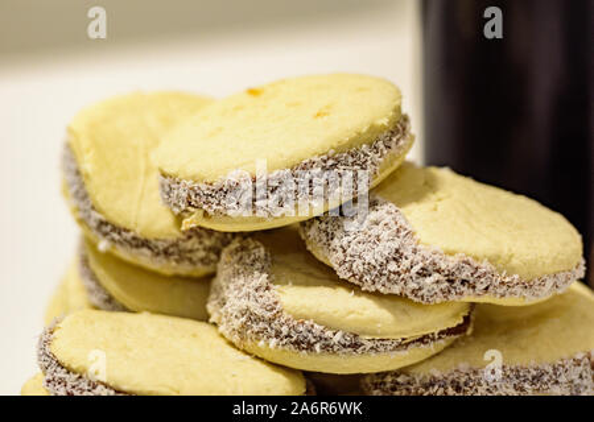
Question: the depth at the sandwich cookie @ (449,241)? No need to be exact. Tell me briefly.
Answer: The z-distance from the camera to the sandwich cookie @ (449,241) is 237 mm.

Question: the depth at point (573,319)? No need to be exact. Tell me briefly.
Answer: The z-distance from the camera to point (573,319) is 261 mm.

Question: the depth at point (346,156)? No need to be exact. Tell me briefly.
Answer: The z-distance from the camera to point (346,156) is 242 mm.

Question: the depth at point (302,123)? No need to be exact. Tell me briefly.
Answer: The z-distance from the camera to point (302,123) is 249 mm.

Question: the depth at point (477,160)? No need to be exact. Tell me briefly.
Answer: The z-distance from the camera to point (477,160) is 331 mm.

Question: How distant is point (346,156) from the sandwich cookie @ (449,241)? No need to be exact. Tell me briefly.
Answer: Measured point to point, the sandwich cookie @ (449,241) and point (346,156) are 28 mm apart.

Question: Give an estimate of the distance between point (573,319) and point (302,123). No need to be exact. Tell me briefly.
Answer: The estimated distance from point (302,123) to point (573,319) is 75 mm.

